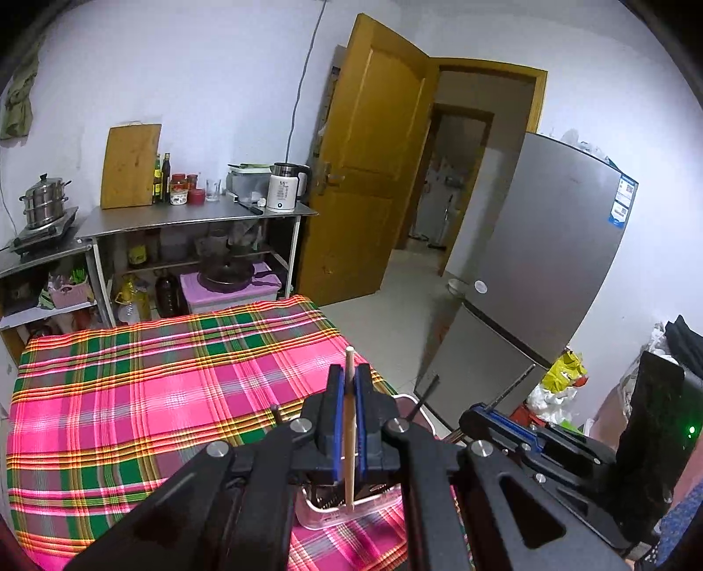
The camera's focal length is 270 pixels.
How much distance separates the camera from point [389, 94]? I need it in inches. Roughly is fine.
49 inches

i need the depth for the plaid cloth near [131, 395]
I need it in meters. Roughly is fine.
0.31 meters

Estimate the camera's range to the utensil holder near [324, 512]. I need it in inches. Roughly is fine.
7 inches

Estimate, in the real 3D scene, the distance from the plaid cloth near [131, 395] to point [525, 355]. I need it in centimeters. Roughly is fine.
119 centimeters

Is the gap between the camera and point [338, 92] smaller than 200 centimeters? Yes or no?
yes

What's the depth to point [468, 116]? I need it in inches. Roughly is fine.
90 inches

